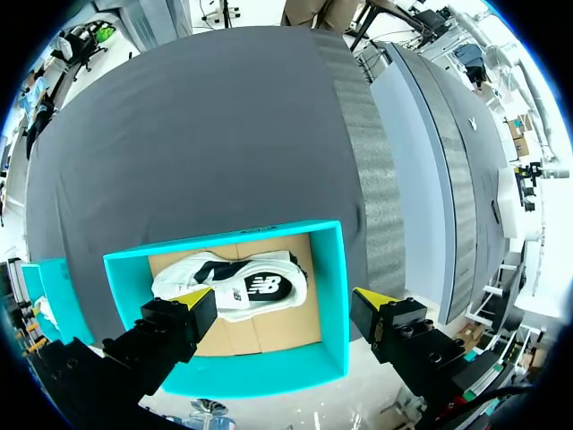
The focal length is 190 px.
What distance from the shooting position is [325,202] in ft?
1.270

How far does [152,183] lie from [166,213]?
3.05 inches

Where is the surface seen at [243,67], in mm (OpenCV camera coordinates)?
(-107, -389, 360)

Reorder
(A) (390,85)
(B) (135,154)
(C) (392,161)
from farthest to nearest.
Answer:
(A) (390,85)
(C) (392,161)
(B) (135,154)

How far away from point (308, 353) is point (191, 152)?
503 mm

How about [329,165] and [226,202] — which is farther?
[329,165]

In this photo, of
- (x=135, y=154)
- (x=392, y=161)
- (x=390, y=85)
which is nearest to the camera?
(x=135, y=154)

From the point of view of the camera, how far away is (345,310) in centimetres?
24.8

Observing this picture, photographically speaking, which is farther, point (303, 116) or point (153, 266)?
point (303, 116)

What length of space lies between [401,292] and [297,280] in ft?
1.193

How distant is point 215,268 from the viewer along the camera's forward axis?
11.35 inches

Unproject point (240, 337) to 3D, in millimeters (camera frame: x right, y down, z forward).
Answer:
(-99, 260, 353)

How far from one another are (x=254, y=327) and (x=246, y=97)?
51.4 cm

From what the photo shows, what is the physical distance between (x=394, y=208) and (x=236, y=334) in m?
0.479

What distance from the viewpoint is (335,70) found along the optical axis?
15.68 inches

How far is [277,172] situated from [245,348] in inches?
15.56

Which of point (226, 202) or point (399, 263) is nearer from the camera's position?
point (226, 202)

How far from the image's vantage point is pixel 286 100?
37.6 centimetres

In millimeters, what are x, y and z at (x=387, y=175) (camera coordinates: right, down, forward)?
(257, -112, 417)

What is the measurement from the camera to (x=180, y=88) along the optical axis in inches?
13.21

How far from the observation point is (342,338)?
0.256m

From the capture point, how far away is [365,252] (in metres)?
0.402

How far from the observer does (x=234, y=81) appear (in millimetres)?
357
